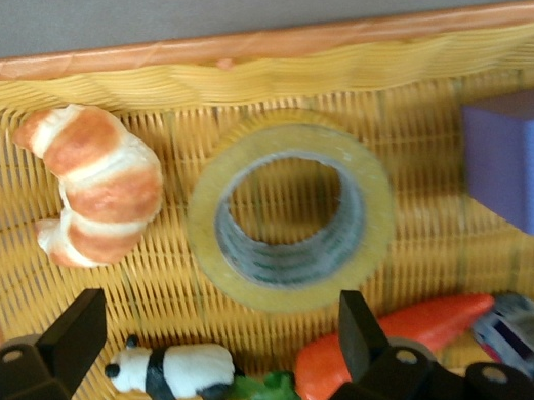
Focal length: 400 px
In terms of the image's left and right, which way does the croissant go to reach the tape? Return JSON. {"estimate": "right"}
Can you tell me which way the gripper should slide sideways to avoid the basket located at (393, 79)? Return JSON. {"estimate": "left"}
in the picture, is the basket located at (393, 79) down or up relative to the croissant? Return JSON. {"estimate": "up"}
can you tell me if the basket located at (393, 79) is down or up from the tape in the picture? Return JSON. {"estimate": "up"}
